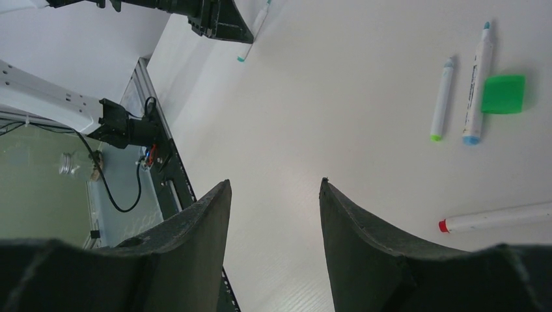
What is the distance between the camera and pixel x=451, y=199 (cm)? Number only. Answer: 25.7
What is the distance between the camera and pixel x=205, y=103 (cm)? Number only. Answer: 56.5
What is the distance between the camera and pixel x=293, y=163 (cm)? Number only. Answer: 39.1
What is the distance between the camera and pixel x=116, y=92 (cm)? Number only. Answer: 89.4
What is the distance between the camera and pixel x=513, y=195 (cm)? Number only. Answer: 22.8
